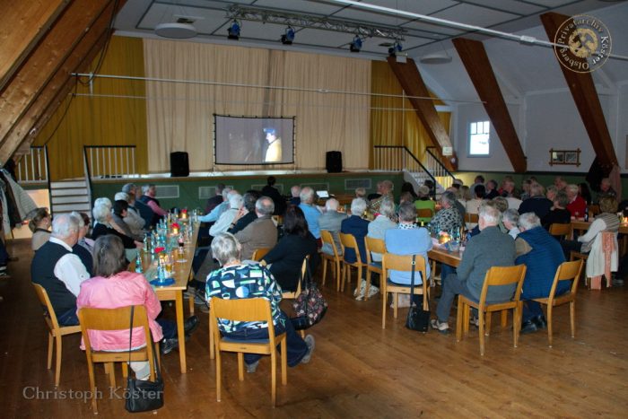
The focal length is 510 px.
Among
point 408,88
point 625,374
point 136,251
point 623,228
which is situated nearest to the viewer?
point 625,374

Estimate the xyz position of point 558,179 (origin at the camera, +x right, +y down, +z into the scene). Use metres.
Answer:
(4.81, -0.58, 9.95)

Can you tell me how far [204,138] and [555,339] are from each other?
10.8m

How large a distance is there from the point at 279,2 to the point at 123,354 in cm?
835

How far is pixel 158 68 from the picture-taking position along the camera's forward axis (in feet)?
42.2

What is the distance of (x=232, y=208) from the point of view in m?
6.58

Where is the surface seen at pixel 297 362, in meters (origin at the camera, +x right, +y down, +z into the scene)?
(-0.13, 1.22, 4.04)

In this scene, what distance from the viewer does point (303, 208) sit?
7.36m

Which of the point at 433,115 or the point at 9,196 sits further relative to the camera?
the point at 433,115

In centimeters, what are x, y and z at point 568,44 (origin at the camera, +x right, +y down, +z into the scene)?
(513, -333, 1019)

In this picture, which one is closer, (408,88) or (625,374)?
(625,374)

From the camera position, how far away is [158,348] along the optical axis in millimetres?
3836

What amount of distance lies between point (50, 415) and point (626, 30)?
11.5 m

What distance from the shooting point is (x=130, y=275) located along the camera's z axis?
3461mm

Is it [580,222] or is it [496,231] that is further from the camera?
[580,222]

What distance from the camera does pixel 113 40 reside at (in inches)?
485

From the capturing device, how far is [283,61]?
14414 millimetres

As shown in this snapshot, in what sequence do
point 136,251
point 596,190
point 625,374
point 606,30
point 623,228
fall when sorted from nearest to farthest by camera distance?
point 625,374, point 136,251, point 623,228, point 606,30, point 596,190

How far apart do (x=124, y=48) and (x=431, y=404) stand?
11.7 m

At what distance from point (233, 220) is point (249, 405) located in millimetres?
3195

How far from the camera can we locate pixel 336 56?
15.1 metres

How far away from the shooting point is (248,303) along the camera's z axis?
338 cm

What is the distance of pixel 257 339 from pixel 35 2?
2930 millimetres
